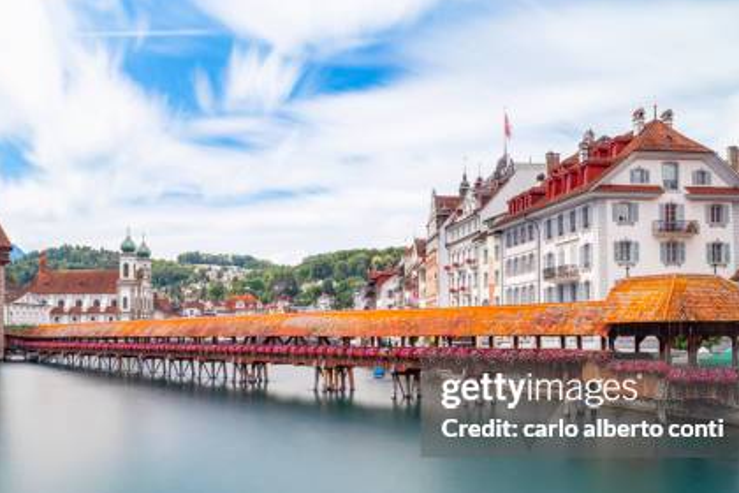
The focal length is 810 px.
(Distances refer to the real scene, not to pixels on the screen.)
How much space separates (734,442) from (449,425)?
8855 mm

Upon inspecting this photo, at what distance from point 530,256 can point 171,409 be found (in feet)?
62.2

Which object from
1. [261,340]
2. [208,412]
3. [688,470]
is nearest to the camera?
[688,470]

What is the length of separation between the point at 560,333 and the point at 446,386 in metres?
7.13

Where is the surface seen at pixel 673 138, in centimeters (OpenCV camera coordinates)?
(1295, -460, 3586)

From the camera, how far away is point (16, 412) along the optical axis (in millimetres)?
33440

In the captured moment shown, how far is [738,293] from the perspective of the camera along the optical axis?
23.6 metres

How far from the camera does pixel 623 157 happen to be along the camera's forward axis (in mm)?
34550

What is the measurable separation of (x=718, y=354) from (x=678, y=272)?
594 cm

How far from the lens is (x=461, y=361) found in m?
30.0

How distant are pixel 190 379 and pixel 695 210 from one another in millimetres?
32940

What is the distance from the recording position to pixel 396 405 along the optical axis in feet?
113

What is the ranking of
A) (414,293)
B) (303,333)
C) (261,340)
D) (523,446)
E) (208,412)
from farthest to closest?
(414,293) → (261,340) → (303,333) → (208,412) → (523,446)

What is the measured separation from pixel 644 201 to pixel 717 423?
44.7ft

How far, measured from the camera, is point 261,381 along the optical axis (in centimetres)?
4844

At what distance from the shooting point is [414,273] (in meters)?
75.1

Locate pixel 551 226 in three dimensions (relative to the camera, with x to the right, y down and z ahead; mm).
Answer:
(8533, -928, 38884)

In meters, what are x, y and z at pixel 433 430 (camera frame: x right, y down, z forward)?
(2.12, 6.10, 26.86)

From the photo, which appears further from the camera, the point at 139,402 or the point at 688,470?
the point at 139,402

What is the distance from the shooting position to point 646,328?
78.3 ft

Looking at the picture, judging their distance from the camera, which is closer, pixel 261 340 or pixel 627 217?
pixel 627 217

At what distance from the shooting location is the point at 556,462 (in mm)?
20563
